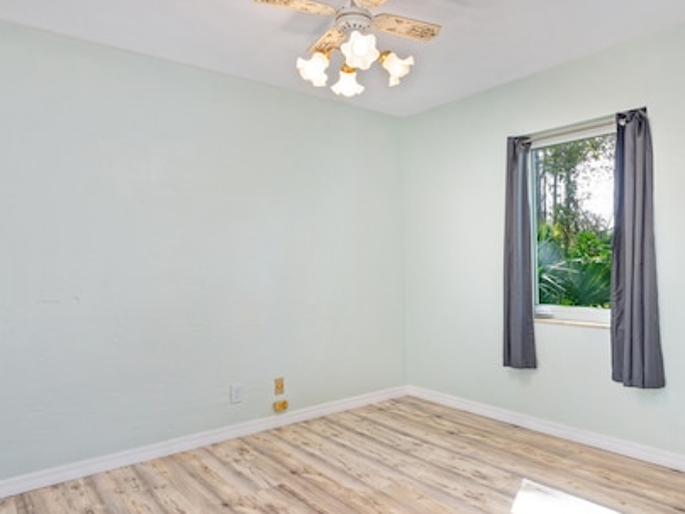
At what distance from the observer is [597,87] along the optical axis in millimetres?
3261

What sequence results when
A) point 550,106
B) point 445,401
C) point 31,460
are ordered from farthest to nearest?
point 445,401
point 550,106
point 31,460

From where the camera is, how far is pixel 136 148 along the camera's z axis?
3315 millimetres

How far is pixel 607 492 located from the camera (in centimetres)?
262

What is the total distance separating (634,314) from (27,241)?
11.3 ft

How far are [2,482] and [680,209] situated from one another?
13.0ft

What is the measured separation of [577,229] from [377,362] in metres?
1.96

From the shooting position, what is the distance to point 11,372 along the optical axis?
2883mm

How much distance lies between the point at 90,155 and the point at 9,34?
71 cm

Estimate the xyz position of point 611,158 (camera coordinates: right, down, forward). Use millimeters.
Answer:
(1768, -645, 3345)

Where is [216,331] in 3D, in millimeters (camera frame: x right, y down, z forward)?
(-845, 505, 3602)

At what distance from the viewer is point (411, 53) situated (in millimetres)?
3299

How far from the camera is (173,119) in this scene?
11.4 ft

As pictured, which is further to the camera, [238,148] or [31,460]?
[238,148]

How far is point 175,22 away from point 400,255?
2.61 meters

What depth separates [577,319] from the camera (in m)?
3.50

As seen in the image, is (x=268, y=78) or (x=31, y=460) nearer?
(x=31, y=460)

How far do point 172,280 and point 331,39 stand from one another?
1812 mm

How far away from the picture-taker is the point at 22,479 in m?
2.89

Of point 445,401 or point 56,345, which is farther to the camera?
point 445,401

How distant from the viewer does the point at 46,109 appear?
3020 millimetres

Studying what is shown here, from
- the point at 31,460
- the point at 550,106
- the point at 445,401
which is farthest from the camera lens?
the point at 445,401

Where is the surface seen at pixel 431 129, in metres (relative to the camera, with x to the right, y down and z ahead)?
(0.77, -1.09, 4.44)
